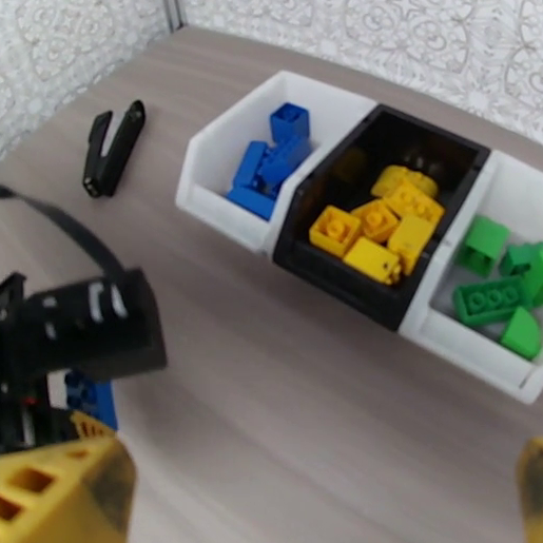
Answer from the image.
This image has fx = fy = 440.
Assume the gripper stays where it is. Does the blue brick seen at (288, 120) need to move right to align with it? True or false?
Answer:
true
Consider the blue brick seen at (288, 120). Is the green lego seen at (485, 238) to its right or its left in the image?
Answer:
right
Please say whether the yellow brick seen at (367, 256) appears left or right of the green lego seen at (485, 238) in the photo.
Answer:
left
